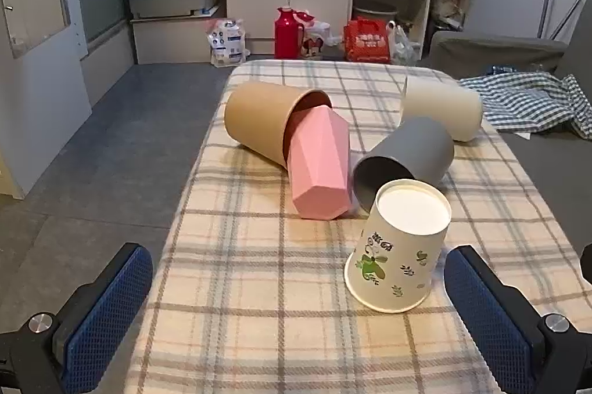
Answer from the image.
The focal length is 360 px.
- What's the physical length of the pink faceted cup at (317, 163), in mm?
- 108 millimetres
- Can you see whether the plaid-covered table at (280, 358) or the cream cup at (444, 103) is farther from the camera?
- the cream cup
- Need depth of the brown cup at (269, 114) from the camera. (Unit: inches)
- 13.4 inches
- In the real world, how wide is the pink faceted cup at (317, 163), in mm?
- 56 millimetres
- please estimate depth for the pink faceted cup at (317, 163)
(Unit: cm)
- 30.6 centimetres
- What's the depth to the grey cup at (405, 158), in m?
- 0.288 metres
